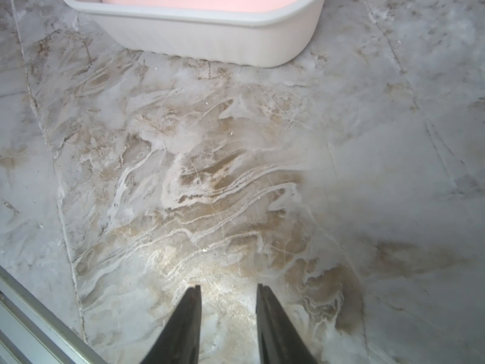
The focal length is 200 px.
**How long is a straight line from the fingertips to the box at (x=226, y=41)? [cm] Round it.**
~17 centimetres

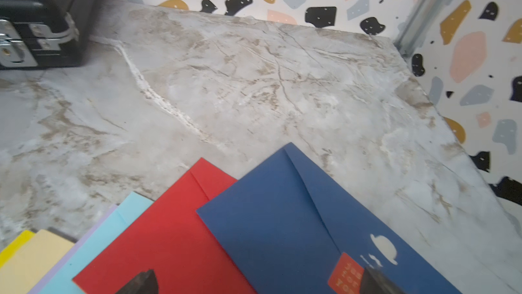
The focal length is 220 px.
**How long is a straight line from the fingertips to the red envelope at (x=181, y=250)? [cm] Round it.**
~8 centimetres

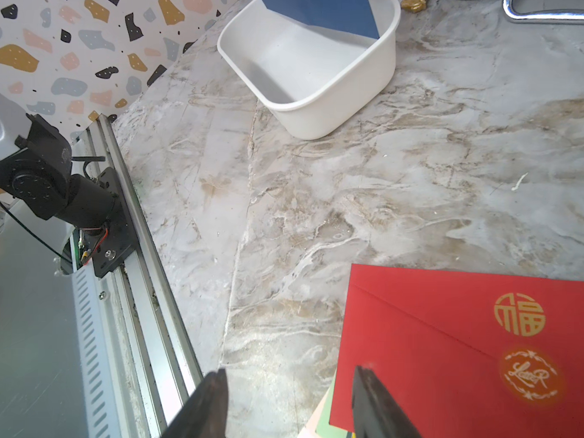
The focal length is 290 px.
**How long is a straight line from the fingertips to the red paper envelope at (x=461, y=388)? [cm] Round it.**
~14 centimetres

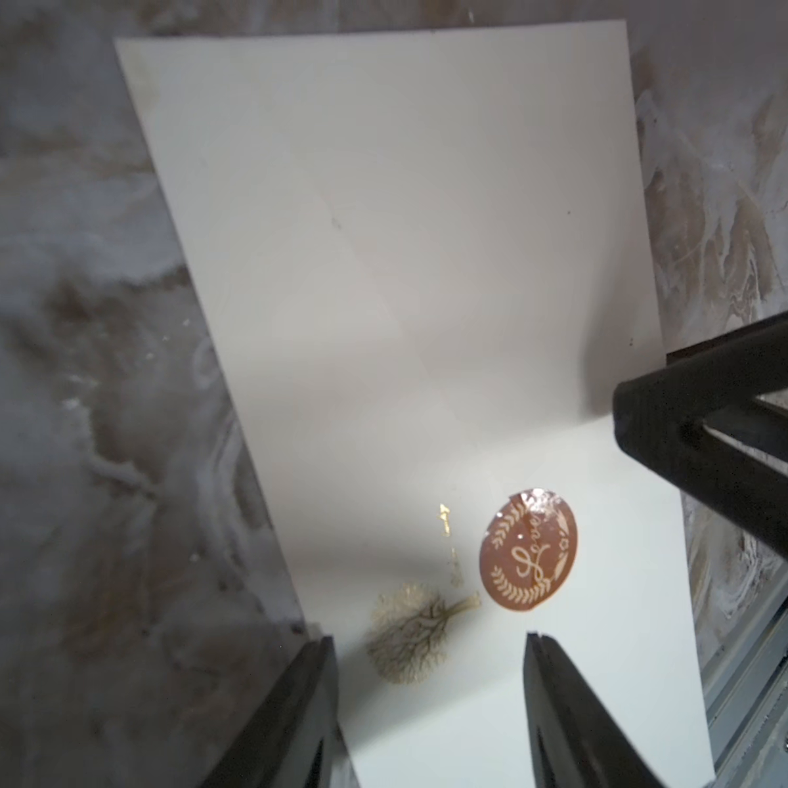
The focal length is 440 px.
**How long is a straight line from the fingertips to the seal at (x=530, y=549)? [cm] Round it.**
~4 centimetres

